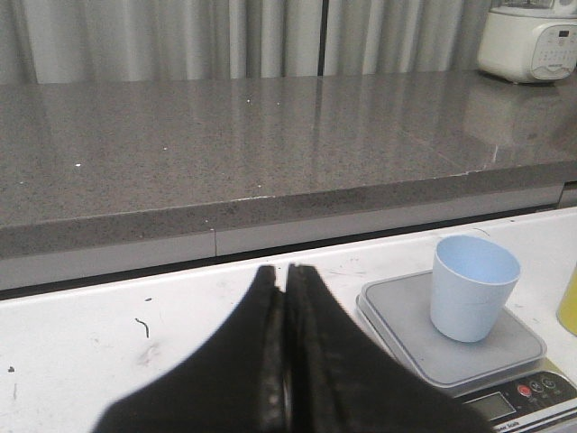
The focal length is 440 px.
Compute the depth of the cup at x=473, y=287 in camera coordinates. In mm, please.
389 mm

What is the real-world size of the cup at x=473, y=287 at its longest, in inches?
4.0 in

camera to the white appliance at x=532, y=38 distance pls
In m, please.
1.092 m

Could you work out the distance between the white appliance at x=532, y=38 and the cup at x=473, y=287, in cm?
94.9 cm

